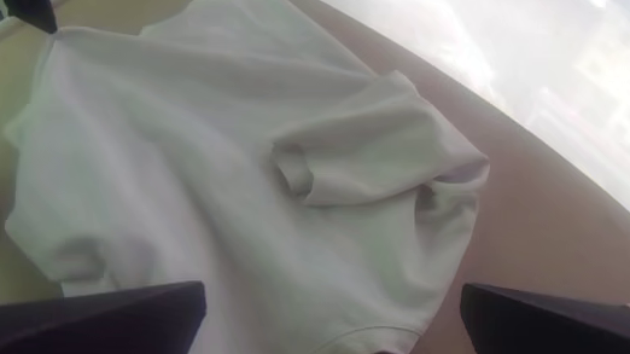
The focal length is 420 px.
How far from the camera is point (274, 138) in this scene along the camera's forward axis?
424 mm

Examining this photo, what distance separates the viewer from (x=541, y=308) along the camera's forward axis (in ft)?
0.224

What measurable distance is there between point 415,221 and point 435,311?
0.289 feet

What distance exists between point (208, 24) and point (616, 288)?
624 millimetres

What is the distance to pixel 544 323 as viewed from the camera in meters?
0.066

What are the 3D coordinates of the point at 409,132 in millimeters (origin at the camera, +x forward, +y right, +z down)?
(380, 88, -42)

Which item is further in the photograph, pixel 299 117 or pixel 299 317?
pixel 299 117

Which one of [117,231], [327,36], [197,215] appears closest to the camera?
[117,231]

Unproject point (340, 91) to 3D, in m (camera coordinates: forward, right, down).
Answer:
(0.490, 0.031, -0.103)

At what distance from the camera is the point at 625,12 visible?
0.452 metres

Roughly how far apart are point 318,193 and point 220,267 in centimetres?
10.8

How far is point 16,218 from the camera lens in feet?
0.979

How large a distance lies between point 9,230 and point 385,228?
1.137 feet

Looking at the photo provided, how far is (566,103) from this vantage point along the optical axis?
2.012 ft

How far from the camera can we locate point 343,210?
375mm

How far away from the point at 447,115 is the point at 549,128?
12.75 inches

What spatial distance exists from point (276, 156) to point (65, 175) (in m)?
0.209

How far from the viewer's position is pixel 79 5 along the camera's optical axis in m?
0.613

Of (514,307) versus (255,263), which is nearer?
(514,307)

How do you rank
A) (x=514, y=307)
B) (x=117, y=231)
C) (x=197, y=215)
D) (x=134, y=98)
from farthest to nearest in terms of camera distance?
1. (x=134, y=98)
2. (x=197, y=215)
3. (x=117, y=231)
4. (x=514, y=307)

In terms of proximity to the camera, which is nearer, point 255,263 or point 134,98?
point 255,263

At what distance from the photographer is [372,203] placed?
1.227 ft

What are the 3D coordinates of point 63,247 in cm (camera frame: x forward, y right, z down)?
(28.4, -20.1, 5.4)
